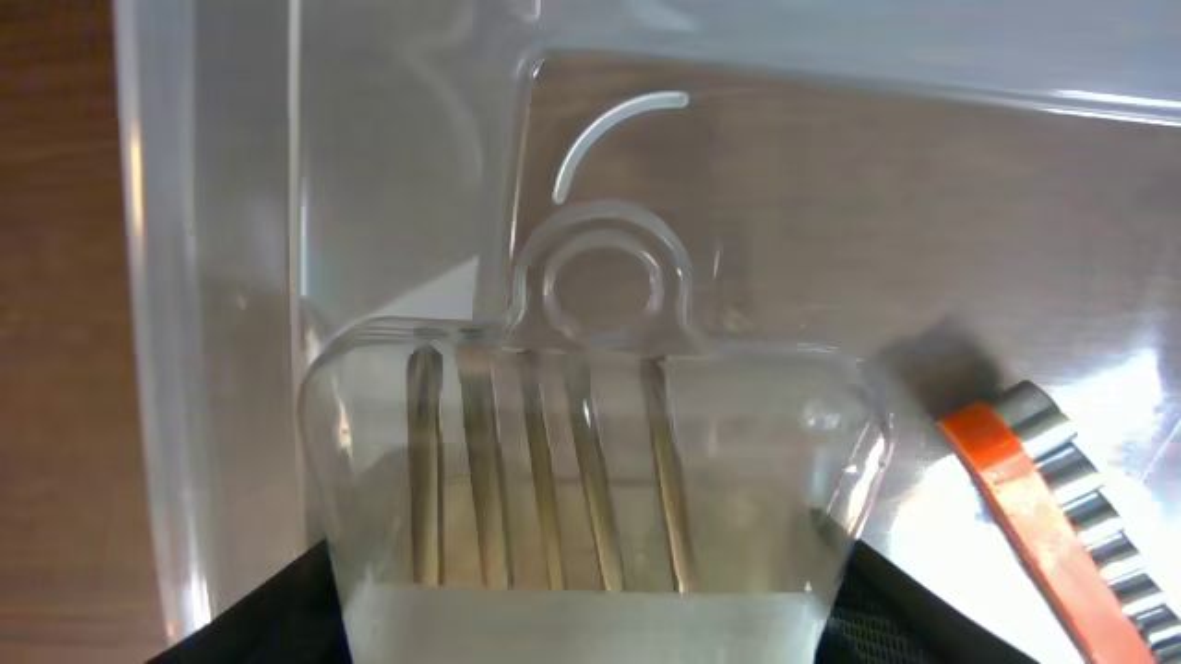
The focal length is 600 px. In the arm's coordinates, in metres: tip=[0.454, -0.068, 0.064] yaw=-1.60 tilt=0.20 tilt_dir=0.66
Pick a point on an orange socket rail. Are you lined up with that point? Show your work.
Orange socket rail: at (990, 450)
Spot straight below the gripper: (623, 384)
Gap right in the picture: about 0.092 m
Gap up in the picture: about -0.009 m
Picture right, in the arm's axes = (cos(yaw), sin(yaw)) = (cos(-1.60), sin(-1.60)) = (-0.029, -1.000)
Picture up, in the arm's axes = (-sin(yaw), cos(yaw)) = (1.000, -0.029)
Move = gap right * picture right + gap up * picture up = 0.092 * (-0.029, -1.000) + (-0.009) * (1.000, -0.029) = (-0.012, -0.092) m
New position = tip + move = (0.454, -0.068) + (-0.012, -0.092) = (0.442, -0.160) m
Length of the move = sqrt((-0.012)^2 + (-0.092)^2) = 0.093 m
Lined up (within 0.02 m)? 0.093 >= 0.02, so no
